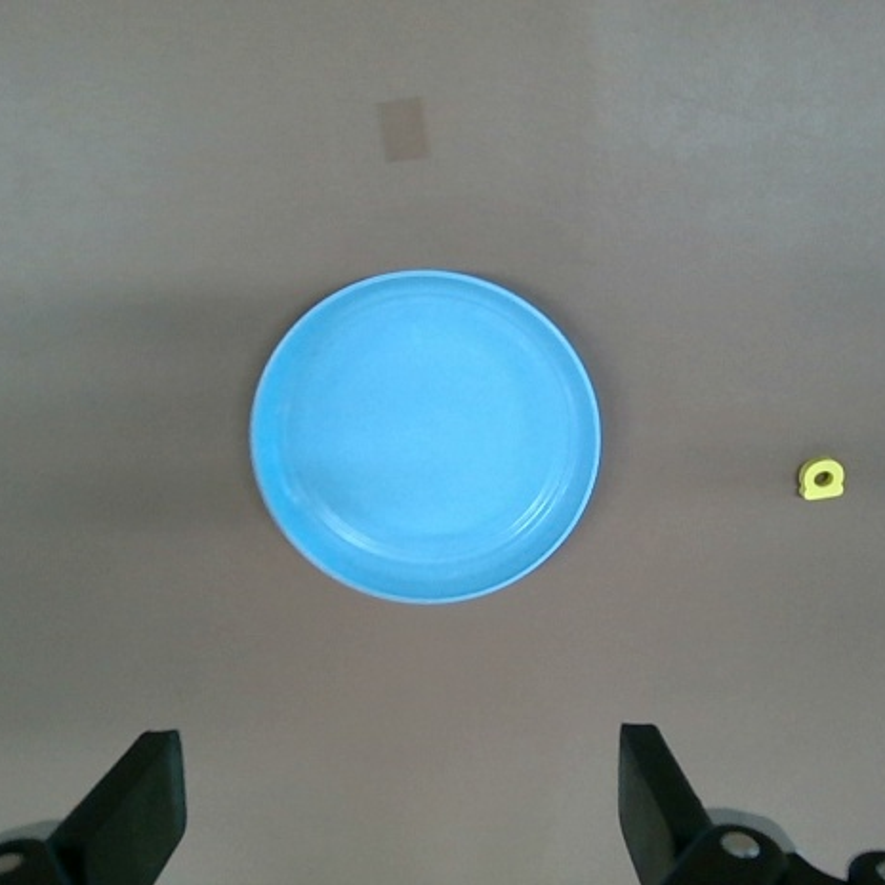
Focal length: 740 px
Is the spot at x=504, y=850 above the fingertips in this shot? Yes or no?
No.

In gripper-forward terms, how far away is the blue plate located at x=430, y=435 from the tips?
That'd be 280 millimetres.

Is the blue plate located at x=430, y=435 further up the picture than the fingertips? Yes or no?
Yes.

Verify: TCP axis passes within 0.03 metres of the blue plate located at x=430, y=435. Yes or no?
No.

